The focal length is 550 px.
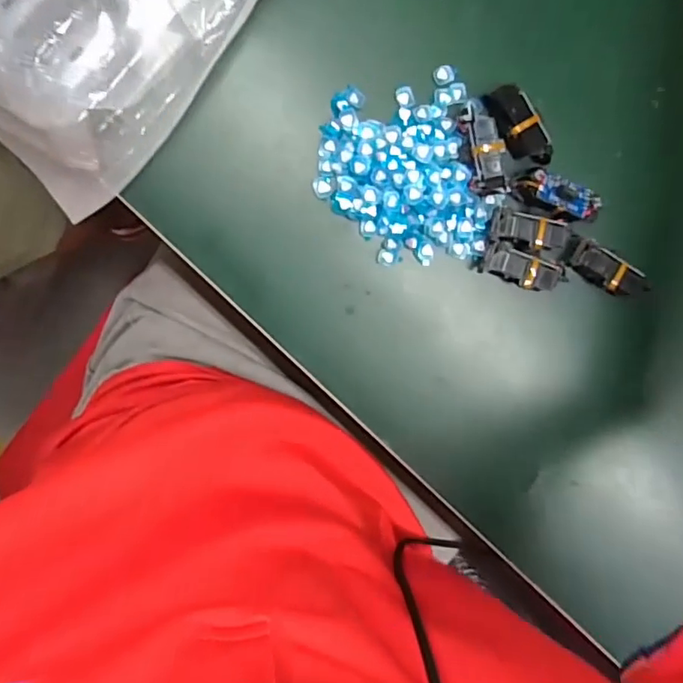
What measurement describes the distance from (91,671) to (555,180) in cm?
32.0

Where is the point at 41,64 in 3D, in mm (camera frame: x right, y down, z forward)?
(-149, -141, 264)

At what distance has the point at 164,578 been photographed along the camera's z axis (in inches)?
10.95

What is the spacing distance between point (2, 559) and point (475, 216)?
287 millimetres

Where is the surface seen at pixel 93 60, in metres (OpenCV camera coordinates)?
(-0.125, -0.145, 0.266)

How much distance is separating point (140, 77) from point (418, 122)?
0.157 m

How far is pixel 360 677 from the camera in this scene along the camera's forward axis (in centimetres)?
24.8

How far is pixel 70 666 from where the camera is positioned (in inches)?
8.77

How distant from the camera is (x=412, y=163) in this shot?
1.032 feet

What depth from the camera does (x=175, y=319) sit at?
0.475 meters

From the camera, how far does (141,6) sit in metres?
0.260

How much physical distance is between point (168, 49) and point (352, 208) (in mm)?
129

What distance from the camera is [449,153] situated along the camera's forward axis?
0.321 m

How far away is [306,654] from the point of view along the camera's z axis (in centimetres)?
24.6

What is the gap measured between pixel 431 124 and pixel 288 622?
0.883 ft

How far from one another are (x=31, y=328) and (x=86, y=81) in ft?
2.587

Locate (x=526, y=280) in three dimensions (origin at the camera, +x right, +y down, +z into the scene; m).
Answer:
(0.113, -0.041, 0.328)

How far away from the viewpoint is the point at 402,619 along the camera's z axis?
309 millimetres
